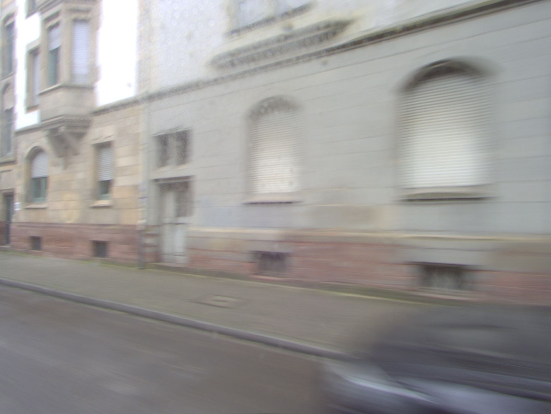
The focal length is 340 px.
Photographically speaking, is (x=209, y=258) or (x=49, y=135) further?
(x=49, y=135)

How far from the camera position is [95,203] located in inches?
424

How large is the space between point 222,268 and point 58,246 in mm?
7361

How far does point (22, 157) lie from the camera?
43.3 ft

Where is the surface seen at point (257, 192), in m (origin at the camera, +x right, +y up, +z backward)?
(-0.42, 0.32, -7.85)

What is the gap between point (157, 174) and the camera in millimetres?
9236

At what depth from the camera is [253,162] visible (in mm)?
7918

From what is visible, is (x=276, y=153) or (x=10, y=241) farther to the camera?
(x=10, y=241)

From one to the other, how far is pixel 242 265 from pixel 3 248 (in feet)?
39.9

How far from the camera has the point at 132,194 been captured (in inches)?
385

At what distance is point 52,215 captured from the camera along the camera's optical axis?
39.2ft

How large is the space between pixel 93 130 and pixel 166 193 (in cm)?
372

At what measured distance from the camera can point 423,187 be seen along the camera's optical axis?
240 inches

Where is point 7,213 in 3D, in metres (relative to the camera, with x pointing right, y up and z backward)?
(-11.68, -0.26, -14.36)

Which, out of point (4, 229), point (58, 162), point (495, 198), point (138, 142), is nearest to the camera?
point (495, 198)

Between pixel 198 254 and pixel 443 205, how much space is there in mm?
5497

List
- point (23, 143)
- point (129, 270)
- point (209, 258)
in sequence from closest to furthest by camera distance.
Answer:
point (209, 258)
point (129, 270)
point (23, 143)

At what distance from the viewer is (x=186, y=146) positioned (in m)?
9.24

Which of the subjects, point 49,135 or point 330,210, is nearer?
point 330,210

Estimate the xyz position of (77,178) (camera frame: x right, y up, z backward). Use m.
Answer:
(-6.71, 0.91, -11.23)

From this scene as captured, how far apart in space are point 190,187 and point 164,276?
236 centimetres

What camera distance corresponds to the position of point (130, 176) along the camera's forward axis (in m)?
9.83

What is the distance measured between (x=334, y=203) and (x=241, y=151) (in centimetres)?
256
